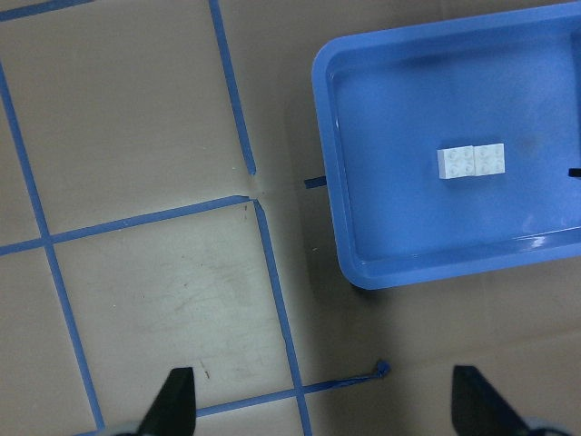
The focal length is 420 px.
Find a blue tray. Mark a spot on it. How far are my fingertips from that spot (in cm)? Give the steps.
Where the fingertips would meet: at (325, 370), depth ≈ 16.0 cm
Blue tray: at (406, 93), depth ≈ 46.5 cm
Ahead = object depth - fingertip depth = 46.5 - 16.0 = 30.5 cm
Right of the fingertips ≈ 11.3 cm
Down from the fingertips ≈ -19.7 cm
Total distance = √(ahead² + right² + down²) = √(30.5² + 11.3² + (-19.7)²) = 38.0 cm
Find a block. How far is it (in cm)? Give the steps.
Location: (455, 161)
Opposite edges: (438, 164), (473, 160)
Apparent size = √((473 - 438)² + (164 - 160)²) = 35 px
Actual size ≈ 3.7 cm
Depth = focal length · actual size / apparent size = 420 · 3.7 / 35 = 44.4 cm
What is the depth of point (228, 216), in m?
0.475
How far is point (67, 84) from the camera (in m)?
0.452
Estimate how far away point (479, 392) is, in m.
0.125
